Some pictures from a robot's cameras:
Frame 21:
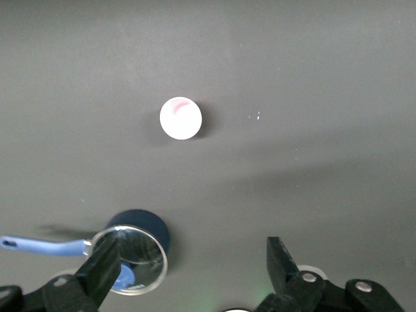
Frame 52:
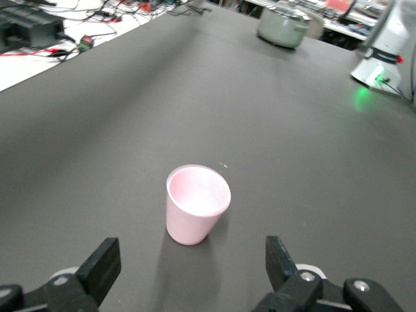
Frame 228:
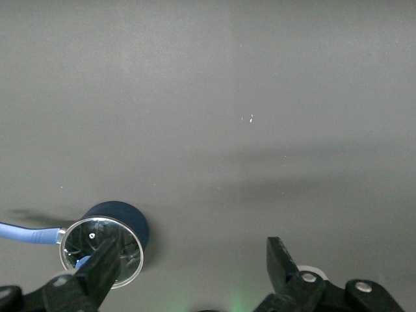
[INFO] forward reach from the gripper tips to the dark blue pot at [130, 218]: 374 millimetres.
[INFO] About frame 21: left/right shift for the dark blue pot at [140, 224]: Left: 142 millimetres.
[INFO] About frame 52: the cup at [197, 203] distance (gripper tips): 178 millimetres.
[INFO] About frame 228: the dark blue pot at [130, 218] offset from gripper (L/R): Left: 163 millimetres.
